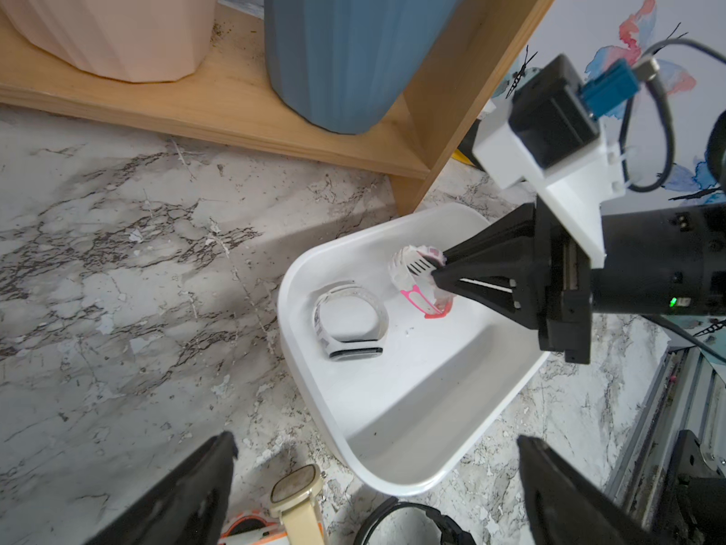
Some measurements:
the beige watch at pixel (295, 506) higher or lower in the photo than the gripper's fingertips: lower
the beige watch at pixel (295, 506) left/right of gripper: left
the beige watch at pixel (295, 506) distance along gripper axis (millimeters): 37
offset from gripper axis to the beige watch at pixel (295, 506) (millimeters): left by 44, then down by 98
